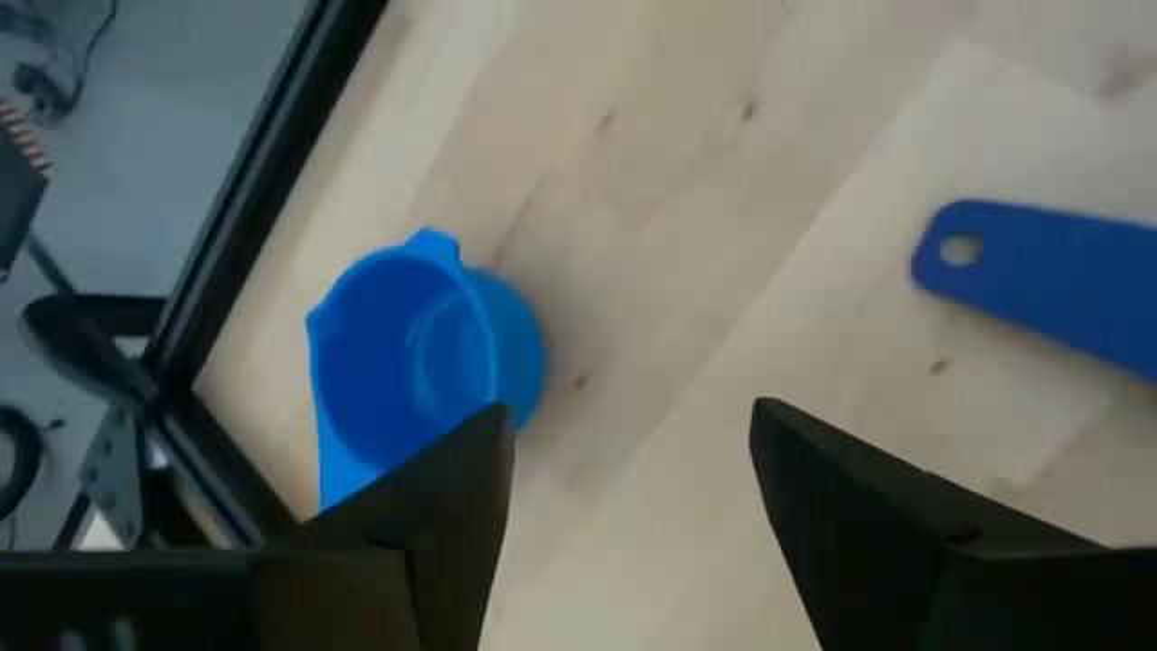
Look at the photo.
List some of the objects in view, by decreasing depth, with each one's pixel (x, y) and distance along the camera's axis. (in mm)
1. blue measuring cup: [411, 340], 241 mm
2. blue plastic handle: [436, 246], 192 mm
3. blue plastic handle: [1087, 283], 148 mm

